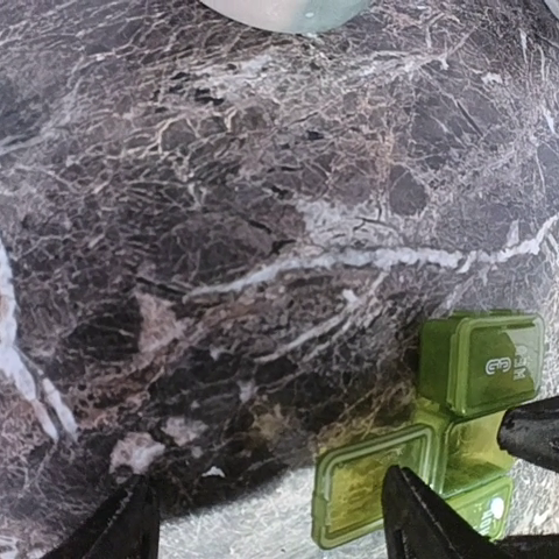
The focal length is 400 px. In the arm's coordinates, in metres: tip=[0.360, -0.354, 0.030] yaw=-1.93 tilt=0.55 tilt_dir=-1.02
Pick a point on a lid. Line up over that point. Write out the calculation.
Lid: at (496, 348)
Going straight down, the gripper lands at: (254, 470)
Error right in the image ≈ 0.068 m
Error up in the image ≈ 0.033 m
Image right, in the arm's axes = (cos(yaw), sin(yaw)) = (cos(-1.93), sin(-1.93)) = (-0.352, -0.936)
Image up, in the arm's axes = (-sin(yaw), cos(yaw)) = (0.936, -0.352)
Move = error right × image right + error up × image up = 0.068 × (-0.352, -0.936) + 0.033 × (0.936, -0.352) = (0.007, -0.075) m
Target = tip + move = (0.360, -0.354) + (0.007, -0.075) = (0.367, -0.429) m
Length of the move = √(0.007² + (-0.075)²) = 0.075 m
Lined up to begin with (within 0.02 m)? 0.075 ≥ 0.02, so no
